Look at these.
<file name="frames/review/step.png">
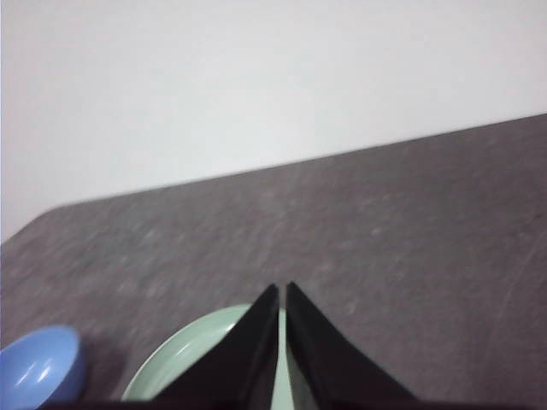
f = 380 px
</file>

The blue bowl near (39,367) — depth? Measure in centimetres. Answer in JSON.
{"result_cm": 46.0}

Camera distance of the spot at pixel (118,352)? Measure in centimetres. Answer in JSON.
{"result_cm": 46.6}

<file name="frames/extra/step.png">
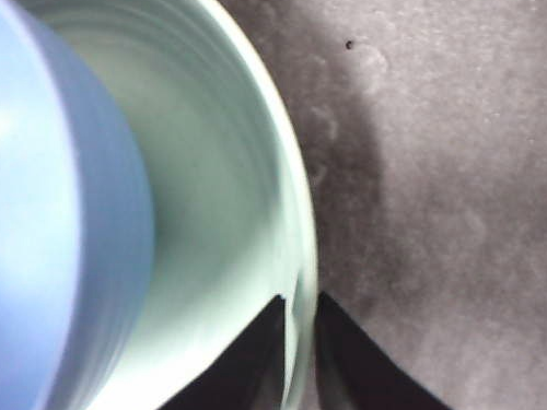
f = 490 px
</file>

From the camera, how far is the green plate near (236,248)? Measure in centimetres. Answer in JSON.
{"result_cm": 15.0}

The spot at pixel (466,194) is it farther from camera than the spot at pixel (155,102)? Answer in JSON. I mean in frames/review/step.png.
{"result": false}

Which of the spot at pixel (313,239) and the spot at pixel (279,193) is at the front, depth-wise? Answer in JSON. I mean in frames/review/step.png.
{"result": "spot at pixel (313,239)"}

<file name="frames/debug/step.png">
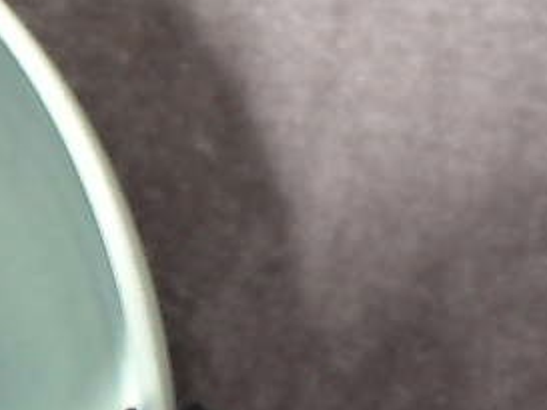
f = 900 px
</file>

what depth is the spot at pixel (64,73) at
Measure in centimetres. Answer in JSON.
{"result_cm": 15.2}

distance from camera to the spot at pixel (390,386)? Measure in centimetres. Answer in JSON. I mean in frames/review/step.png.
{"result_cm": 7.0}

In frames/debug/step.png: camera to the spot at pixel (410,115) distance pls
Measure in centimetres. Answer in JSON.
{"result_cm": 12.9}

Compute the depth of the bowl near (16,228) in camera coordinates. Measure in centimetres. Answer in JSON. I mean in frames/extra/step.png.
{"result_cm": 16.9}

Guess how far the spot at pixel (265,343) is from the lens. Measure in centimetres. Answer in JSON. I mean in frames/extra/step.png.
{"result_cm": 9.5}

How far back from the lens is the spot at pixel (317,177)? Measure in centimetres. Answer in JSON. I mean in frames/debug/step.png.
{"result_cm": 13.4}

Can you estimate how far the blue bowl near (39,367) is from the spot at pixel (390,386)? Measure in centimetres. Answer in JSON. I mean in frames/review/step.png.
{"result_cm": 52.3}

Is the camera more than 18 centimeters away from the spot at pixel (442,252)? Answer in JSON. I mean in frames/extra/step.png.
{"result": false}

